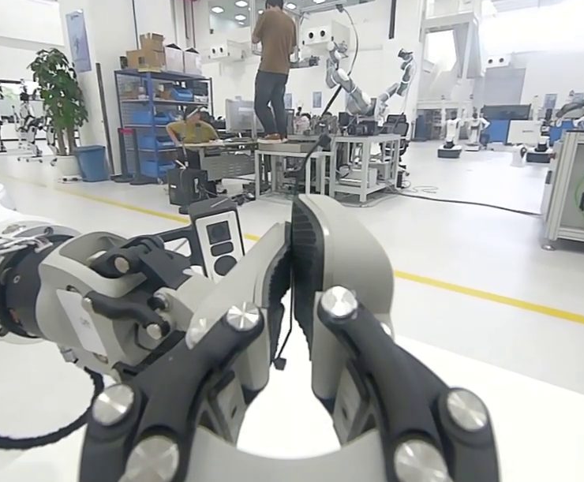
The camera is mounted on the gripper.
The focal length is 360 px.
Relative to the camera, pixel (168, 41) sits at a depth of 4.485m.
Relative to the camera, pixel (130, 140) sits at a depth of 4.769m.
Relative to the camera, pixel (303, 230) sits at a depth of 0.115m.
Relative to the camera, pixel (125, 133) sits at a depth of 4.710m.
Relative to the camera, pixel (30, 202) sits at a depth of 3.890m.
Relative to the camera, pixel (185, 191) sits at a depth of 3.835m.
